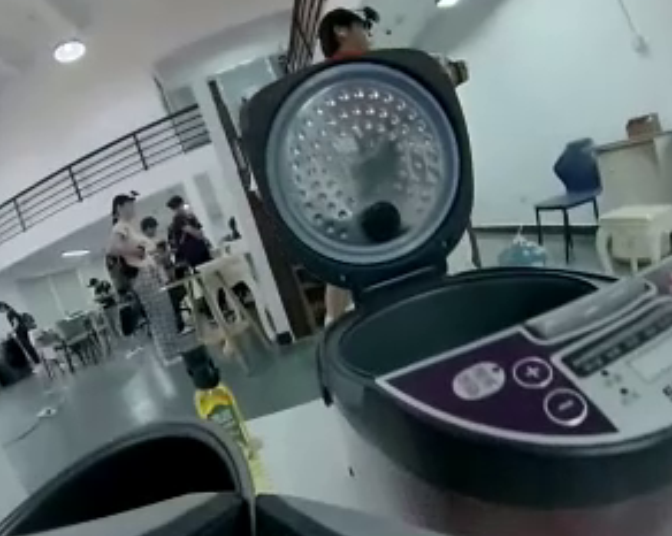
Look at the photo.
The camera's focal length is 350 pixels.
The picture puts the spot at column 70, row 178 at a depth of 489.5 centimeters.
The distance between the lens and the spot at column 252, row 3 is 521.9 centimeters.
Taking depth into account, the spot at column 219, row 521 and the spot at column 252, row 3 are 700.5 centimeters apart.
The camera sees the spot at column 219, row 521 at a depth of 7.8 centimeters.
